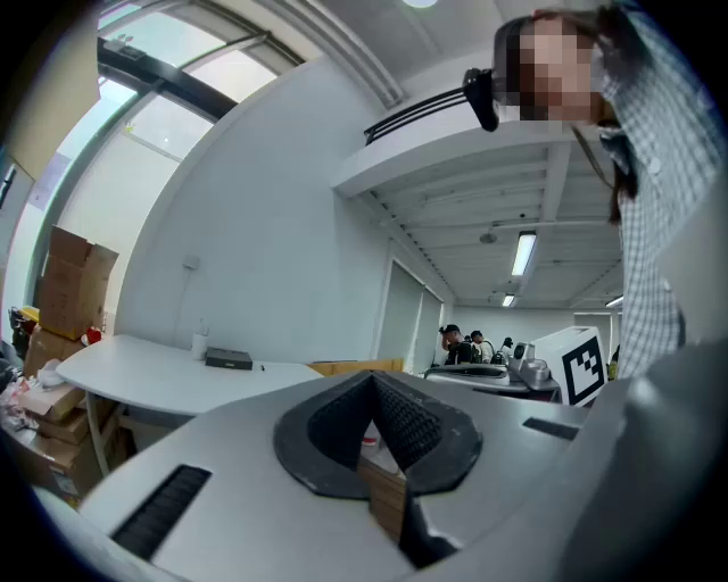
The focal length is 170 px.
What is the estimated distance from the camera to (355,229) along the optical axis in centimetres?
183.6

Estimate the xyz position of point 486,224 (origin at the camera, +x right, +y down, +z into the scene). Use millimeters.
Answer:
(1536, -833, 1875)

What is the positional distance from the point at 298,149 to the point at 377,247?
139.5 centimetres

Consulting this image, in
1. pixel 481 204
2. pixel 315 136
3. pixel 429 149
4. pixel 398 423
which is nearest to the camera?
pixel 398 423

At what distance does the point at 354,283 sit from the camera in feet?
6.012

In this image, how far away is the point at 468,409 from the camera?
58 mm

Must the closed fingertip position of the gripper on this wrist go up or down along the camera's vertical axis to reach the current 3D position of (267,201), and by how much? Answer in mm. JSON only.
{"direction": "up", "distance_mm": 704}

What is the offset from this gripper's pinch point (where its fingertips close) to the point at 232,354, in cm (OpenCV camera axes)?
(-75.2, 30.9, 66.4)

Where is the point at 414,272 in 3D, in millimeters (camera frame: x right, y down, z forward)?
(938, -330, 3296)

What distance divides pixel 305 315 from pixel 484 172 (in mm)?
2067

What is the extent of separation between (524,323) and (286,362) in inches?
219.21

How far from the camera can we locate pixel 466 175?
1327mm

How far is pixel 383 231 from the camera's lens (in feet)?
7.461

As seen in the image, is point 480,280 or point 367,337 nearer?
point 367,337

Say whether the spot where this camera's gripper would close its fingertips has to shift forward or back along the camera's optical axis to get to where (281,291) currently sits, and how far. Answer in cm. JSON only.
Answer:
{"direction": "forward", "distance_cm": 109.9}

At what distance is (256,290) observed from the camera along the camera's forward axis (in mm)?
1063

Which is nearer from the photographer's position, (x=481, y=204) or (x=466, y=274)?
(x=481, y=204)

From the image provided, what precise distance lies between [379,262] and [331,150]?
1.428 meters

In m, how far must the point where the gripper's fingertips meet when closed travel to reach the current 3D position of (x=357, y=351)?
1.885

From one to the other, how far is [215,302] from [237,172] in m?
0.906

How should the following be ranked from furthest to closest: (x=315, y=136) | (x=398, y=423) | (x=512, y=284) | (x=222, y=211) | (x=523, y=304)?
(x=523, y=304) > (x=512, y=284) > (x=315, y=136) > (x=222, y=211) > (x=398, y=423)

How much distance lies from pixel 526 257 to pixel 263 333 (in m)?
2.939

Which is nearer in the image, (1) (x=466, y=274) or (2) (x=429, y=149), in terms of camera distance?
(2) (x=429, y=149)

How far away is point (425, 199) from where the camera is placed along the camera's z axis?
5.902 feet

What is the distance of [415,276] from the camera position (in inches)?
134.04

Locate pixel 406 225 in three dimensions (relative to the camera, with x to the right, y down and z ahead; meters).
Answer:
(0.583, -0.934, 2.402)

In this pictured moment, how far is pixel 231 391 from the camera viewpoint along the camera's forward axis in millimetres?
492
